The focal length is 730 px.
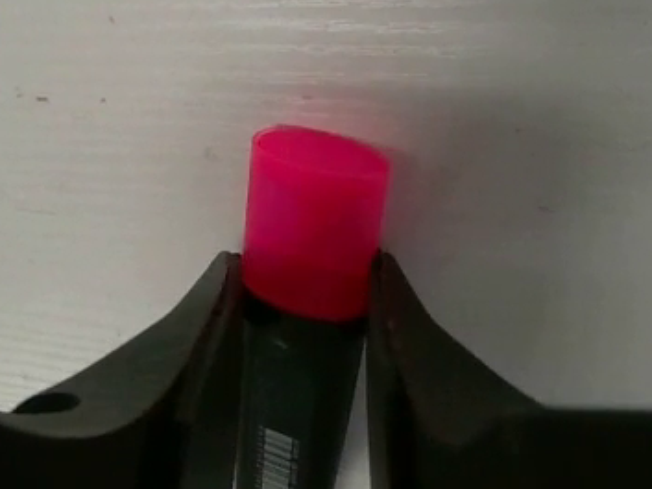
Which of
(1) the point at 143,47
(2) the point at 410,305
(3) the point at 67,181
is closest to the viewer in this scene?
(2) the point at 410,305

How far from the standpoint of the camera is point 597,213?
13.2 cm

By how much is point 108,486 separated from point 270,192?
82 millimetres

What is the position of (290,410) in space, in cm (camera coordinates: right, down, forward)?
(-0.7, 3.4, 15.4)

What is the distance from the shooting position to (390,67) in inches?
4.96

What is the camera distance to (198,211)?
6.02 inches

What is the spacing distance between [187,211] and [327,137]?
0.122 ft

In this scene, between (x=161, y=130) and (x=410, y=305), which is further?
(x=161, y=130)

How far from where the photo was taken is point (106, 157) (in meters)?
0.15

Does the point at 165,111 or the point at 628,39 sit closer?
the point at 628,39

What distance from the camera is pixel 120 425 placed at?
0.07 metres

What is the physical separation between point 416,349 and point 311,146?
5.1 cm

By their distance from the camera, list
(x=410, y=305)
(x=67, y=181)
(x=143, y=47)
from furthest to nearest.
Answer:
1. (x=67, y=181)
2. (x=143, y=47)
3. (x=410, y=305)

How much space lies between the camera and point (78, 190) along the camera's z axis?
15.7cm

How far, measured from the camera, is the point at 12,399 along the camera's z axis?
203 millimetres

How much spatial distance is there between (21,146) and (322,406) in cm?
8.4

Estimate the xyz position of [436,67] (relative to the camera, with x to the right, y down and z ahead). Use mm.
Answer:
(19, -31, 124)

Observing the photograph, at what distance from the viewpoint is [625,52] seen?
115mm

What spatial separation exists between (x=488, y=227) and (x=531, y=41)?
3.7 cm

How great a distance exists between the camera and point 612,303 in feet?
0.47

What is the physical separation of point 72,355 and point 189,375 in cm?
11.2

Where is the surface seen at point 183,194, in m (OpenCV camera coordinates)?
(-0.030, -0.011, 0.152)
